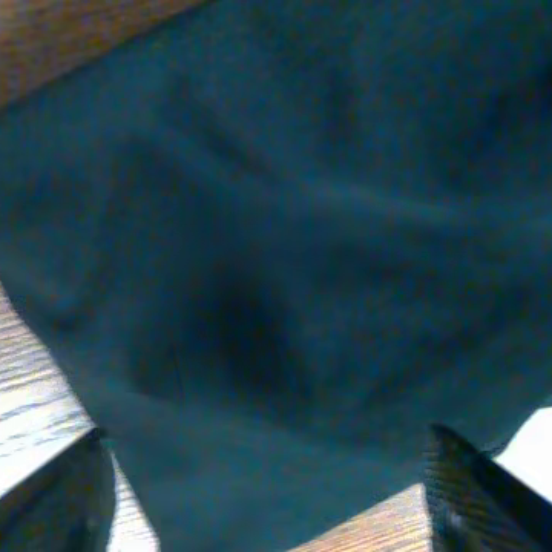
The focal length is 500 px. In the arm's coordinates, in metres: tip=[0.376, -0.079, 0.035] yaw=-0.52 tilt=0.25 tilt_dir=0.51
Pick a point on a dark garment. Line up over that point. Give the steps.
Dark garment: at (354, 221)
Going straight down, the gripper lands at: (249, 365)
Error right in the picture ≈ 0.029 m
Error up in the picture ≈ 0.038 m
Picture right, in the arm's axes = (cos(yaw), sin(yaw)) = (cos(-0.52), sin(-0.52)) = (0.868, -0.497)
Picture up, in the arm's axes = (-sin(yaw), cos(yaw)) = (0.497, 0.868)
Move = error right * picture right + error up * picture up = 0.029 * (0.868, -0.497) + 0.038 * (0.497, 0.868) = (0.044, 0.019) m
Goal = tip + move = (0.376, -0.079) + (0.044, 0.019) = (0.420, -0.060) m
Distance to move = sqrt(0.044^2 + 0.019^2) = 0.048 m
Lined up before moving (within 0.02 m)? 0.048 >= 0.02, so no
